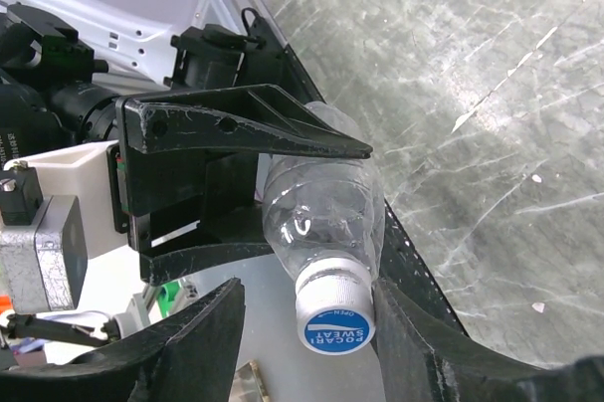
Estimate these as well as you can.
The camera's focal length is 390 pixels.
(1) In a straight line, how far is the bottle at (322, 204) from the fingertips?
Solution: 43 millimetres
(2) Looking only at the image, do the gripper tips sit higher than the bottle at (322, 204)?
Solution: no
